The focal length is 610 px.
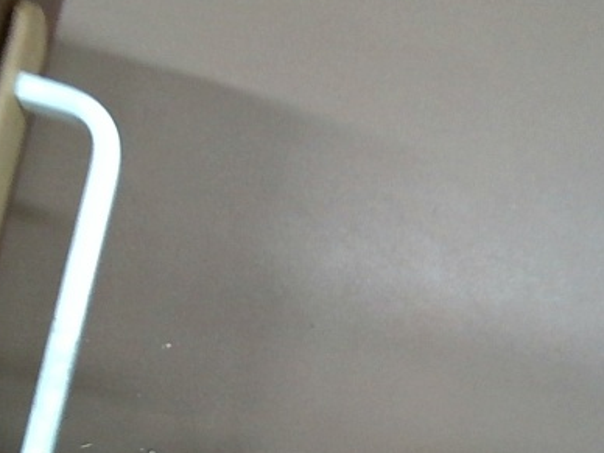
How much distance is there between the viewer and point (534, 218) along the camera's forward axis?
1.156 ft

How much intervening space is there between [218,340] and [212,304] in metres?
0.019

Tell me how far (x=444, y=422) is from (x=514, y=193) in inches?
5.47

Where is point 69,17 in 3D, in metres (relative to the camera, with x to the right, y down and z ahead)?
(-0.120, -0.107, 0.327)

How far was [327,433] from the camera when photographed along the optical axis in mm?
315

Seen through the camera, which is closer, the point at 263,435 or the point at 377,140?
the point at 263,435

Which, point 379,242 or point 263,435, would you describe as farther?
point 379,242

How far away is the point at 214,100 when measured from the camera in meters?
0.332

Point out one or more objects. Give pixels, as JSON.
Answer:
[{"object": "handle", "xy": [77, 274]}]

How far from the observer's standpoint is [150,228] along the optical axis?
31.7 centimetres

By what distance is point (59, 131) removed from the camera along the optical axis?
1.042 ft

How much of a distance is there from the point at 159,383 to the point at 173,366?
0.43 inches

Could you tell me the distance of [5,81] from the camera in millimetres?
185

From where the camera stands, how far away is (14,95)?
0.198 m

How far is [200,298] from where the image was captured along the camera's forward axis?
315 millimetres

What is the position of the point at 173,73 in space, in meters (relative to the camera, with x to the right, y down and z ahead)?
(-0.068, -0.080, 0.331)

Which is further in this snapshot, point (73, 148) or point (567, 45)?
point (567, 45)

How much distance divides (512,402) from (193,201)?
21.1cm
